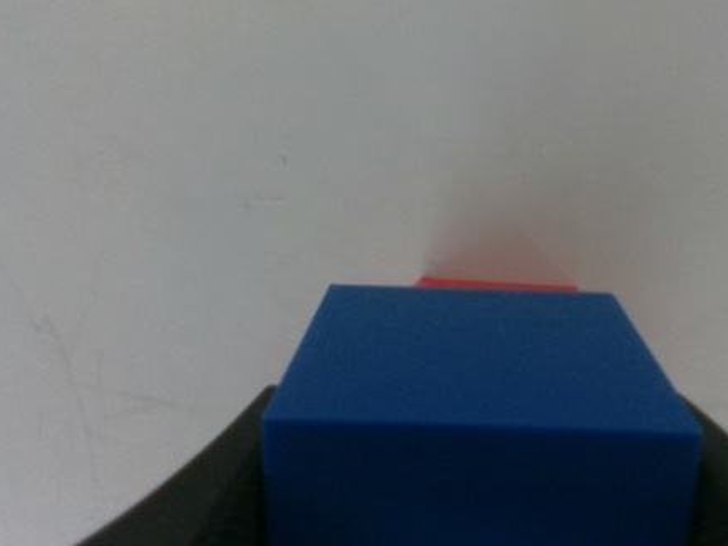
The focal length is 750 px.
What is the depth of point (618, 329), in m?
0.12
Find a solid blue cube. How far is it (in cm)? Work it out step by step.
Pixel: (479, 422)
Endpoints: (265, 416), (690, 416)
Apparent span = 690 − 265 = 425 px
Actual span ≈ 5.4 cm
Distance from the camera = focal length × actual span / apparent span = 750 × 5.4 / 425 = 9.5 cm
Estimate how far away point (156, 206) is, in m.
0.24
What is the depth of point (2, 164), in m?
0.24
